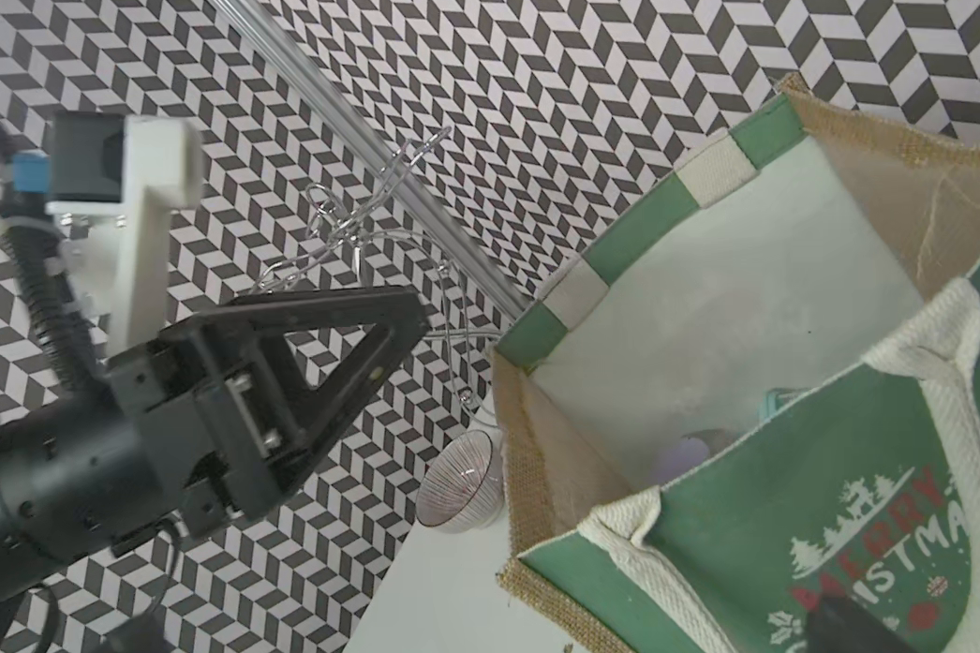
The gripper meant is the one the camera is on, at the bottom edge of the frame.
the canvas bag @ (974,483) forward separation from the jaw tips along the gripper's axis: 10.0 centimetres
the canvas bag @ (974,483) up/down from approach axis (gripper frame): down 6.3 centimetres
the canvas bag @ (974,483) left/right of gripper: right
